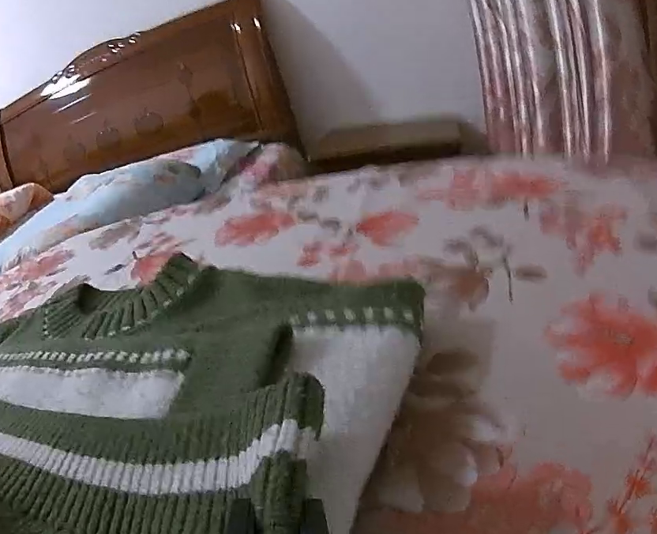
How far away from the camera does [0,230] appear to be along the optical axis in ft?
4.206

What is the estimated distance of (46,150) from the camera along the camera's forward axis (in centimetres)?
195.1

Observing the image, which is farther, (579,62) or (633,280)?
(579,62)

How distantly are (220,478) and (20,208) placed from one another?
5.247 ft

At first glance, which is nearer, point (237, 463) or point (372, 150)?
point (237, 463)

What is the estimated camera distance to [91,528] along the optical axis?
138 mm

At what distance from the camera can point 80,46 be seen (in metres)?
1.804

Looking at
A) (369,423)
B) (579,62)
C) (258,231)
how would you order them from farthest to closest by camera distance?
(579,62), (258,231), (369,423)

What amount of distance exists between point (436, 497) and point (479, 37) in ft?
4.820

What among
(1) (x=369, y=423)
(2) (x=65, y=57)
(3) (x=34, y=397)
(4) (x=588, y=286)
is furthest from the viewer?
(2) (x=65, y=57)

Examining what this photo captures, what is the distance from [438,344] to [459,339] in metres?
0.011

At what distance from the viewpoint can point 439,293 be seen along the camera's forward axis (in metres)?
0.269

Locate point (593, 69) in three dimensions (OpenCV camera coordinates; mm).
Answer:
(282, -228, 436)

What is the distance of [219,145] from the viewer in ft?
5.198

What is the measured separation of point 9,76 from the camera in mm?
1909

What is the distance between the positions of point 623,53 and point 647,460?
0.413 metres

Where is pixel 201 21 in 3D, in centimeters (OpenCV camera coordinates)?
(-43.8, -96.4, 164.7)

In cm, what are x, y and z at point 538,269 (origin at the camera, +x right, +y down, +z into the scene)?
(12.5, -0.4, 27.1)

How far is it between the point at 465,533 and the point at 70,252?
549 millimetres

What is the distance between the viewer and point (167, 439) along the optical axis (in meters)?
0.165

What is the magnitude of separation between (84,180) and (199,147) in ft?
1.307

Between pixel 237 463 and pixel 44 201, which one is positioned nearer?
pixel 237 463

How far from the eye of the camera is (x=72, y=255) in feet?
1.713
